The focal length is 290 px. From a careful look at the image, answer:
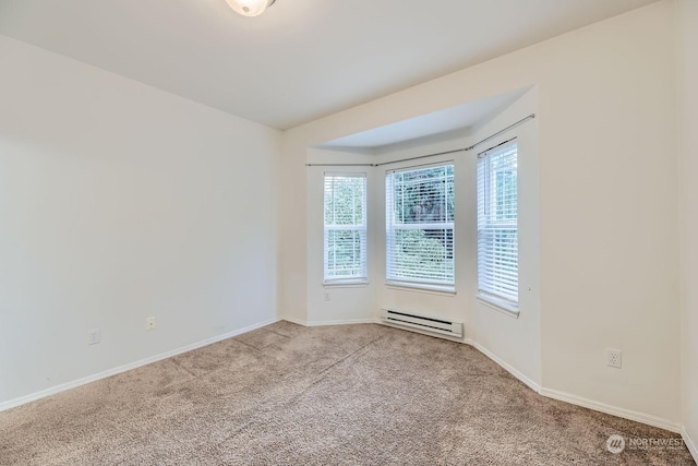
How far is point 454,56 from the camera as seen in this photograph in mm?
2289

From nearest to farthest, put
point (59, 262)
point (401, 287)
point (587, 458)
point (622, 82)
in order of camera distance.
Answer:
1. point (587, 458)
2. point (622, 82)
3. point (59, 262)
4. point (401, 287)

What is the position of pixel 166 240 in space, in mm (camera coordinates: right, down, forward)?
(-1800, 75, 2863)

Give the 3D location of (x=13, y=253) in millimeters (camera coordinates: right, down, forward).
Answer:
(-2373, 147, 2057)

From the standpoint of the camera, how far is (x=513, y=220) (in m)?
2.55

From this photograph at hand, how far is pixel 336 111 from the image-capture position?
134 inches

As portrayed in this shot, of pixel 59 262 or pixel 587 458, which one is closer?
pixel 587 458

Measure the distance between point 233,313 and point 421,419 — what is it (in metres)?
2.43

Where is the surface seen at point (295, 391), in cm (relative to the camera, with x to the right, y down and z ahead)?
(-41, 121, 222)

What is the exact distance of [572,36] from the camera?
6.58 feet

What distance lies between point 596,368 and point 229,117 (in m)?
4.07

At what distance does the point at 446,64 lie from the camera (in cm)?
241

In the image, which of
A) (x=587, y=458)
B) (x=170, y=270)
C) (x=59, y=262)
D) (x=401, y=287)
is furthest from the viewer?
(x=401, y=287)

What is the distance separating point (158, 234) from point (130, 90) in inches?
51.8

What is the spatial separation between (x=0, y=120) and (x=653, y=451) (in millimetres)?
4542

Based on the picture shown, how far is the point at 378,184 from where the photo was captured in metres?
3.85

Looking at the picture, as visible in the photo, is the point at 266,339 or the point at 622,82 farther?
the point at 266,339

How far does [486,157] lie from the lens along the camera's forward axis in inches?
112

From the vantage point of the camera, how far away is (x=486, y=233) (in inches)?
115

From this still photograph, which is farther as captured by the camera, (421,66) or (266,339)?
(266,339)

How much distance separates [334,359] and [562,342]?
6.07 ft

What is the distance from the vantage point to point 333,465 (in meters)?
1.50

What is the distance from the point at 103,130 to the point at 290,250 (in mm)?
2249
